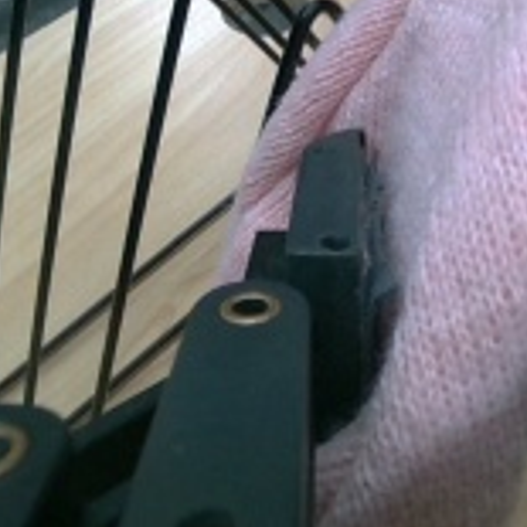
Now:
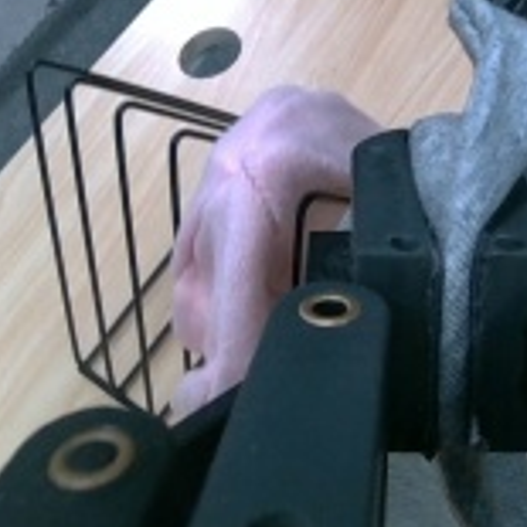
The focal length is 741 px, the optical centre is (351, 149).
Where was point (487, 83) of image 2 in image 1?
moved
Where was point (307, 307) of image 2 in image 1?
on the gripper
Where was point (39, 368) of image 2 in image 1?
out of view
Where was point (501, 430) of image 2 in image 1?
on the gripper
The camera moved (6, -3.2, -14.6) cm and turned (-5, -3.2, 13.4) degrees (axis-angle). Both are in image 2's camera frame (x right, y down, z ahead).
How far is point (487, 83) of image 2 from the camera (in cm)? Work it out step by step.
In image 1: it moved, so can't triangulate
Estimated depth: about 9.4 cm
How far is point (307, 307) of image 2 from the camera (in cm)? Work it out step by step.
In image 1: it moves with the camera, so can't triangulate
Estimated depth: about 7.3 cm
